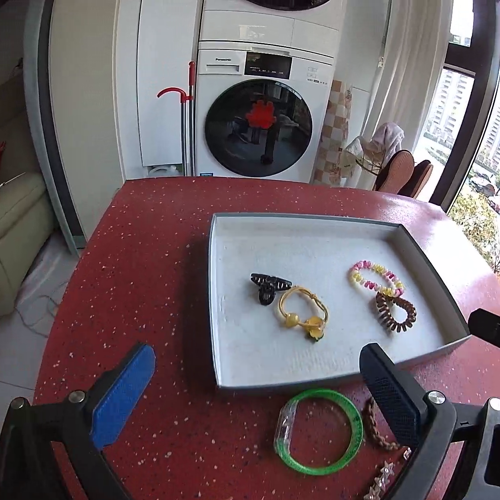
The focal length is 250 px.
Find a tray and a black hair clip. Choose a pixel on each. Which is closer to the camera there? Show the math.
Tray: at (312, 251), depth: about 31.1 cm
Black hair clip: at (270, 283), depth: about 24.5 cm
Compare the depths: 24.5 < 31.1
Closer to the camera: black hair clip
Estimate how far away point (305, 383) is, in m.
0.166
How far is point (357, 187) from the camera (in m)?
1.211
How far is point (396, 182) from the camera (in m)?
0.773
